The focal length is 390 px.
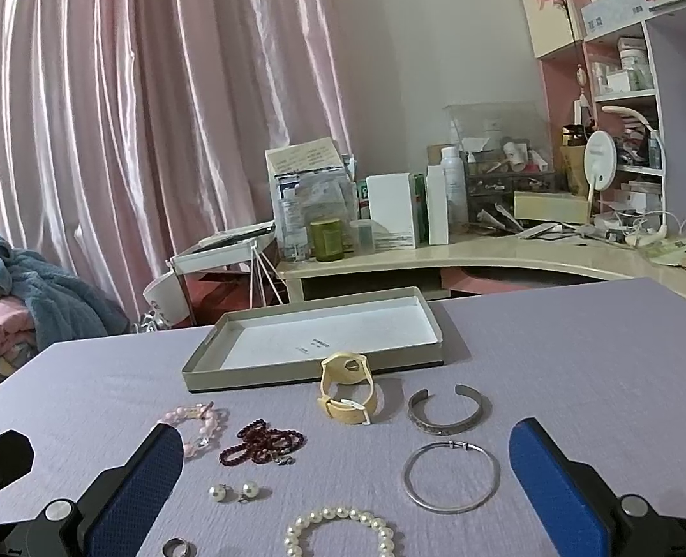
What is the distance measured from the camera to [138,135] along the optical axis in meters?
1.08

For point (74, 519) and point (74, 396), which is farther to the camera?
point (74, 396)

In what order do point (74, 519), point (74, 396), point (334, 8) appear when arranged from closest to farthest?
point (74, 519) < point (74, 396) < point (334, 8)

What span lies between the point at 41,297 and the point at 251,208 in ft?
2.38

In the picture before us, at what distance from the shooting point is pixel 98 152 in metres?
1.14

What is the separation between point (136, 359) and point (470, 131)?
1.13 meters

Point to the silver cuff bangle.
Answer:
(449, 412)

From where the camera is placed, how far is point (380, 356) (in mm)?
401

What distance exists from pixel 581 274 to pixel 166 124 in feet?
4.14

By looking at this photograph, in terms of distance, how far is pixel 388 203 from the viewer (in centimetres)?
95.1

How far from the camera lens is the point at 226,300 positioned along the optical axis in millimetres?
969

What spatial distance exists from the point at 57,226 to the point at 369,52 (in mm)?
1290

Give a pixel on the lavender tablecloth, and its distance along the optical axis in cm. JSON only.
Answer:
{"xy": [635, 381], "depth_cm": 30.3}

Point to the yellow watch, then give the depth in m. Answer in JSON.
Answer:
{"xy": [346, 389], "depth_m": 0.392}

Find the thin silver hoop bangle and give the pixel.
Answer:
(452, 475)

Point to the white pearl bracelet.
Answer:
(341, 547)

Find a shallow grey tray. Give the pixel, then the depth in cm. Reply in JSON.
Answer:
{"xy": [312, 366], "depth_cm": 40.5}

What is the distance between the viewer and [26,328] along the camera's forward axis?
865 mm

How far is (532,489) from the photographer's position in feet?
0.28

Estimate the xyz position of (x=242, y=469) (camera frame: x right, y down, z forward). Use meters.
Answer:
(-0.085, 0.157, 0.292)

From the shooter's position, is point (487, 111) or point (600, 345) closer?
point (600, 345)

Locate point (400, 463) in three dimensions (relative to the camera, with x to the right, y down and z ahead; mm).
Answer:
(44, 141, 277)

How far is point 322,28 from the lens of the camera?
1.04 meters
